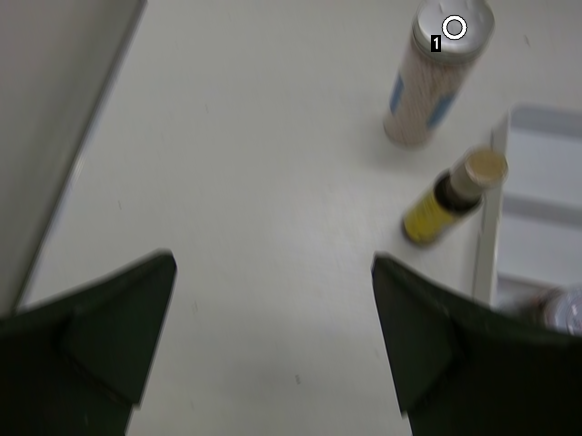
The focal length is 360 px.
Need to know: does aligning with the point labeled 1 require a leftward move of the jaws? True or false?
False
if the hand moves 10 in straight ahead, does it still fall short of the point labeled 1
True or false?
False
